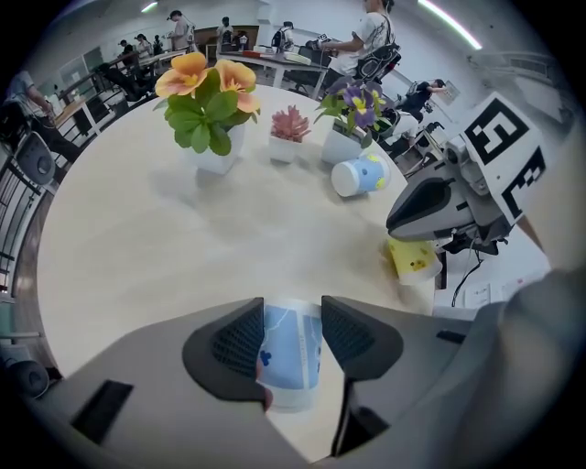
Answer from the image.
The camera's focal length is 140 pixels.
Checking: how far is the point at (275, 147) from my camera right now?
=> About 19.1 centimetres
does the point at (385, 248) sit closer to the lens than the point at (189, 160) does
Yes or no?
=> No
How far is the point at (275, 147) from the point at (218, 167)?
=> About 8.8 centimetres
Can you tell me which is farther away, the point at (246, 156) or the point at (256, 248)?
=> The point at (246, 156)
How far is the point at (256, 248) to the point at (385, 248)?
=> About 21.2 centimetres
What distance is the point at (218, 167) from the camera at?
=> About 16.6 centimetres
